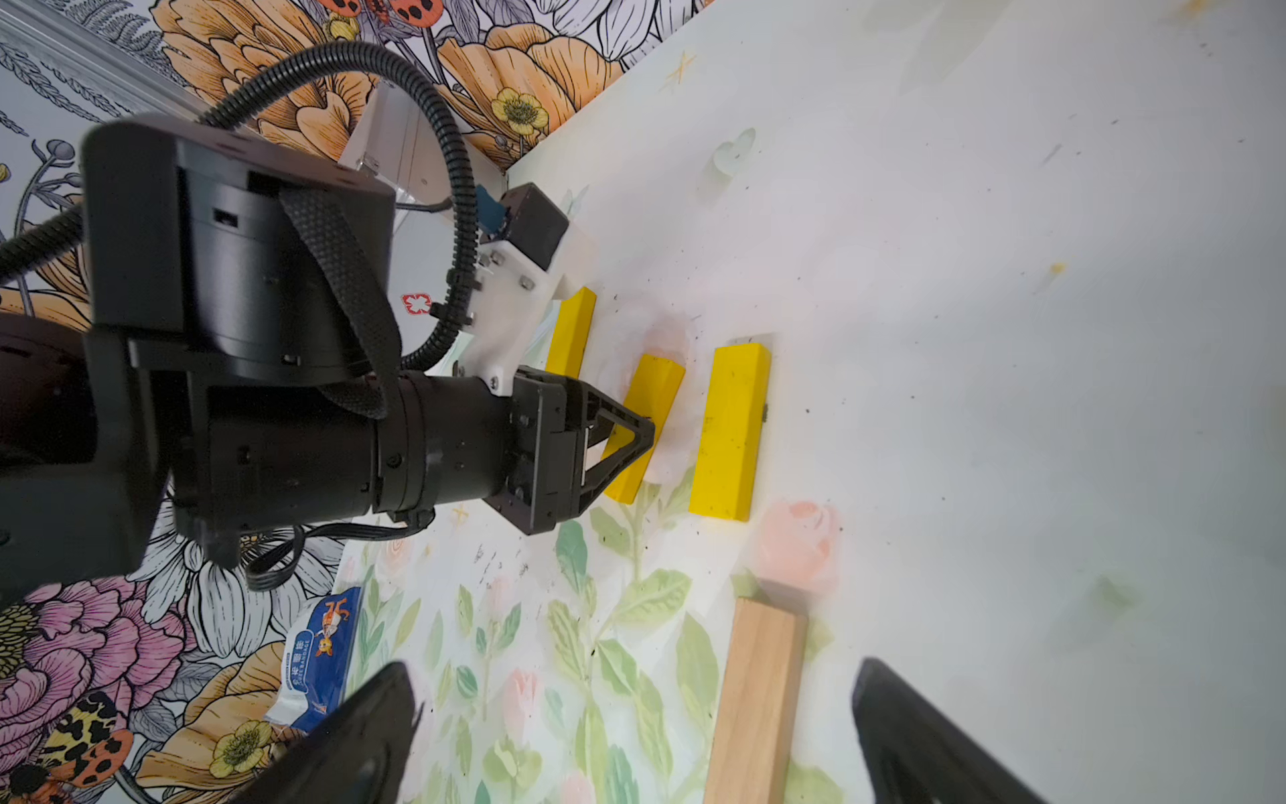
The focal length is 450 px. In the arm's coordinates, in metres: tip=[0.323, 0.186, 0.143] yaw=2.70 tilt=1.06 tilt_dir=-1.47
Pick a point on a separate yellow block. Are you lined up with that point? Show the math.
Separate yellow block: pixel (569, 339)
Spot straight below the gripper: (855, 649)
Gap right in the image ≈ -0.188 m
Gap up in the image ≈ 0.209 m
Image right, in the arm's axes = (cos(yaw), sin(yaw)) = (cos(2.70), sin(2.70)) = (-0.904, 0.427)
Image up, in the arm's axes = (-sin(yaw), cos(yaw)) = (-0.427, -0.904)
Move = gap right · image right + gap up · image up = -0.188 · (-0.904, 0.427) + 0.209 · (-0.427, -0.904) = (0.081, -0.269) m
Target = tip + move = (0.323, 0.186) + (0.081, -0.269) = (0.404, -0.083) m
Distance to move = √(0.081² + (-0.269)²) = 0.281 m
Lined up (within 0.02 m)? 0.281 ≥ 0.02, so no
